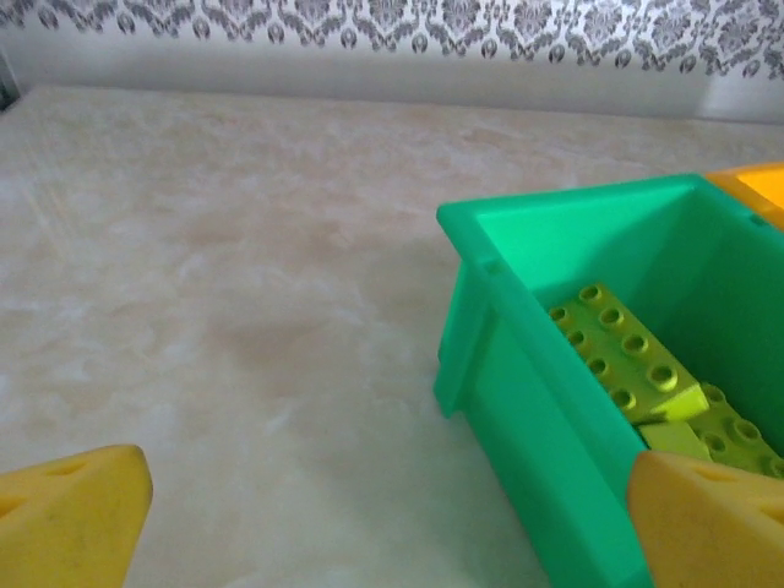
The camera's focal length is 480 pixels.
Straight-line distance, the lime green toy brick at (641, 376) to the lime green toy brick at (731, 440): 35mm.
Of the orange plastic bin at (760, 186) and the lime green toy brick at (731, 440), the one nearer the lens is the lime green toy brick.
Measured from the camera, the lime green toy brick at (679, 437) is 156mm away.
